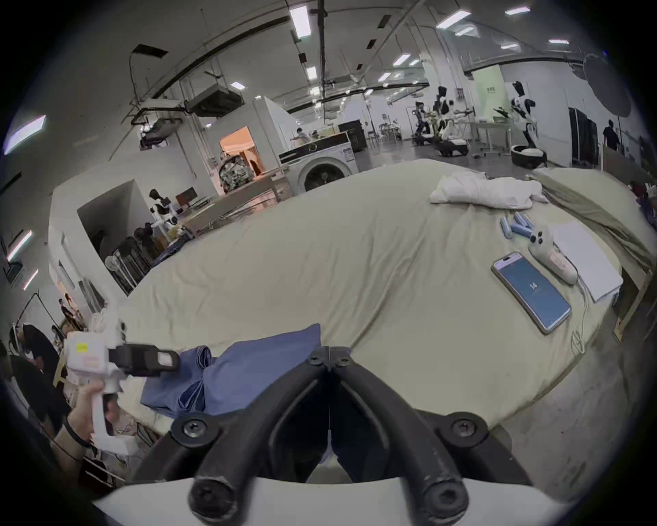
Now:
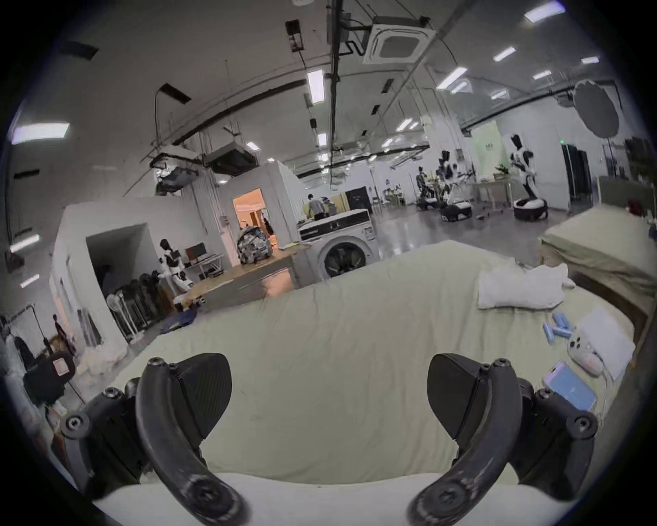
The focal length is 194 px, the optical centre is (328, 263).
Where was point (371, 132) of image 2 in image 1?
[367, 66]
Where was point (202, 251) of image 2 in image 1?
[192, 195]
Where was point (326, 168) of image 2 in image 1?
[319, 103]
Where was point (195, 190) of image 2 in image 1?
[181, 137]
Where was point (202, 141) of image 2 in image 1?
[182, 88]
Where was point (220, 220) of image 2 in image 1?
[209, 162]
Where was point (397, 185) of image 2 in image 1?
[394, 119]
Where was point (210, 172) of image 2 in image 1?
[195, 117]
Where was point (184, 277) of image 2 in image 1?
[176, 222]
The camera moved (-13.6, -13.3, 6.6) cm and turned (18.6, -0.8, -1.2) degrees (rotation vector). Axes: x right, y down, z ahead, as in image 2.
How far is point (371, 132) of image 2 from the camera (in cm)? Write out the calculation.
In image 1: (367, 66)
Lens distortion: too large to triangulate
Depth by eye ≈ 683.3 cm
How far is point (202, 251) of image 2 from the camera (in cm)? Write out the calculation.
In image 1: (192, 195)
Lens distortion: too large to triangulate
Depth by eye ≈ 516.2 cm
